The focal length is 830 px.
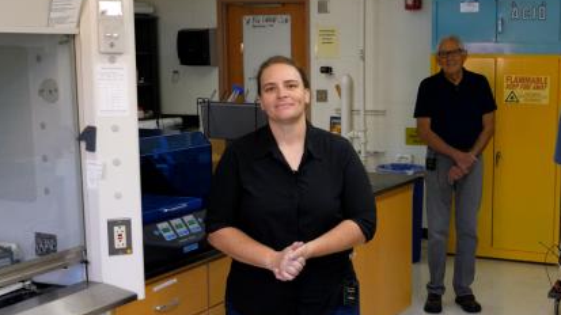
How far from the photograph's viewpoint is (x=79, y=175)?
236cm

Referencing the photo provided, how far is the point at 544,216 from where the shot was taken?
557 cm

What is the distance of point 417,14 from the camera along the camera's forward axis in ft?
20.8

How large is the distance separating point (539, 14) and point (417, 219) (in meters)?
1.64

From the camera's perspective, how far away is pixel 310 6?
674 centimetres

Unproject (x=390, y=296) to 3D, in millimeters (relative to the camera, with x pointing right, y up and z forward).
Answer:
(553, -701, 4135)

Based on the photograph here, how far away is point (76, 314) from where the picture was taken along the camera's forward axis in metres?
2.15

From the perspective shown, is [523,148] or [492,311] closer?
[492,311]

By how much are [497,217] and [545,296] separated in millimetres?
961

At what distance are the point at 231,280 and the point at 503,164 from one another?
3583 mm

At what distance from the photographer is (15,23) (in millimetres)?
2072

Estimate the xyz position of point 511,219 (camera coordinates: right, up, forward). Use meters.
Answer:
(1.62, -0.43, 5.68)

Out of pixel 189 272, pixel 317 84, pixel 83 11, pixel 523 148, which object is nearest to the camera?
pixel 83 11

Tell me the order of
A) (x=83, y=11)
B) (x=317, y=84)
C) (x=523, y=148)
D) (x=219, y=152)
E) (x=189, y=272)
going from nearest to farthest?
(x=83, y=11) < (x=189, y=272) < (x=219, y=152) < (x=523, y=148) < (x=317, y=84)

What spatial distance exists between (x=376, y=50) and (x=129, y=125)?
436 cm

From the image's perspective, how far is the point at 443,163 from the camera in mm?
4769

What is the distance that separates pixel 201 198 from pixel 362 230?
2.50 feet

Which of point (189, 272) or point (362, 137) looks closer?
point (189, 272)

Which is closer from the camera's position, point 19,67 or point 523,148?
point 19,67

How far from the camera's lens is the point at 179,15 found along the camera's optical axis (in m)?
7.40

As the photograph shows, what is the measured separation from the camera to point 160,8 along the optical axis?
7.48 m

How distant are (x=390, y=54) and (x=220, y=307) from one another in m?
3.97

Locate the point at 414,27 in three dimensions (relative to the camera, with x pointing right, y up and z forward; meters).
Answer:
(1.03, 1.00, 6.34)
